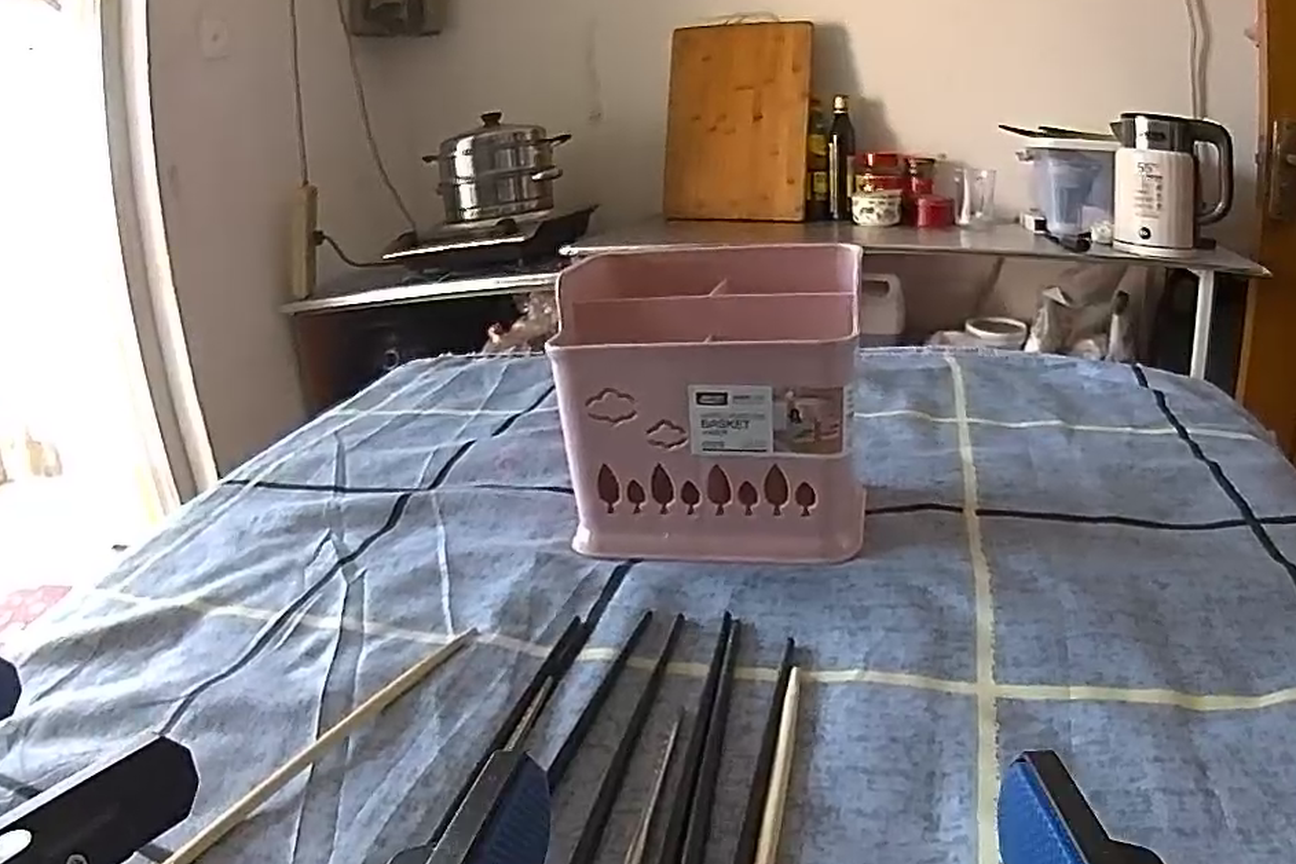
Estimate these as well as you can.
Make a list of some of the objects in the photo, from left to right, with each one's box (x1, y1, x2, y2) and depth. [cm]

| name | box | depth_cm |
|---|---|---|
| pink plastic basket | [549, 245, 864, 561] | 38.2 |
| wooden cutting board | [665, 22, 813, 220] | 157.3 |
| dark glass bottle | [825, 94, 856, 222] | 158.2 |
| clear plastic container | [1018, 140, 1117, 244] | 138.8 |
| electric kettle | [1110, 113, 1235, 252] | 117.1 |

